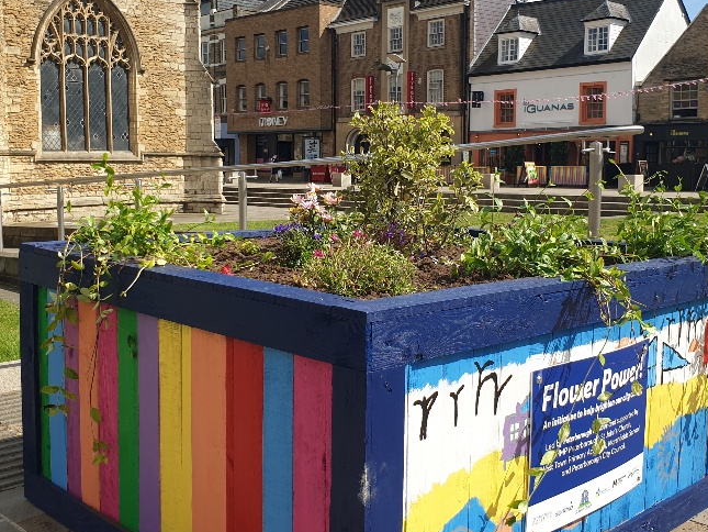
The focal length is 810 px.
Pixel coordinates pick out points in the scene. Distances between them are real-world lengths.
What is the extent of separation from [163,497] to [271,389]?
30.7 inches

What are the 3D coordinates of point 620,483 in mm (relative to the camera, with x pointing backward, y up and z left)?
(-3141, -816, -1005)

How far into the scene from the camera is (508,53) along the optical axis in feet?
126

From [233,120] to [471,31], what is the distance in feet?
54.8

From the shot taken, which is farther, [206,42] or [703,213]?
[206,42]

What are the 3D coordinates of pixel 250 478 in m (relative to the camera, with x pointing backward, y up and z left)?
(-2.53, -0.66, 0.32)

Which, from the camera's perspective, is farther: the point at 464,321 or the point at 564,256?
the point at 564,256

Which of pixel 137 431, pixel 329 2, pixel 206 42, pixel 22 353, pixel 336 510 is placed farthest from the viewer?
pixel 206 42

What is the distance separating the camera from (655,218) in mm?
3562

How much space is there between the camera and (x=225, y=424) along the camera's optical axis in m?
2.58

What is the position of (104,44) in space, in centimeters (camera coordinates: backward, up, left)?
(-2098, 583, 657)

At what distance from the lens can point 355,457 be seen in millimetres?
2164

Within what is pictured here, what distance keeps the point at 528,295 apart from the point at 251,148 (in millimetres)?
48070

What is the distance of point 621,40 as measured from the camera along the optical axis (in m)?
35.6

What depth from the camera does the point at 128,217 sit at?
3165 mm

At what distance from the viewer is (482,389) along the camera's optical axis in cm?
251

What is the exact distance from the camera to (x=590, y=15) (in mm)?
36101

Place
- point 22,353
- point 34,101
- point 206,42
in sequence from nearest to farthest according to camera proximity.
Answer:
point 22,353
point 34,101
point 206,42

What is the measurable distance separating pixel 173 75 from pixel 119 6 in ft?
7.82

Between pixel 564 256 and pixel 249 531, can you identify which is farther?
pixel 564 256

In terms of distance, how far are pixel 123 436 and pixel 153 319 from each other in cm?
52

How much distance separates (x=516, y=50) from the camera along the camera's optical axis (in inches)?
1502

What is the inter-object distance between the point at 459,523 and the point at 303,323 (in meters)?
0.80
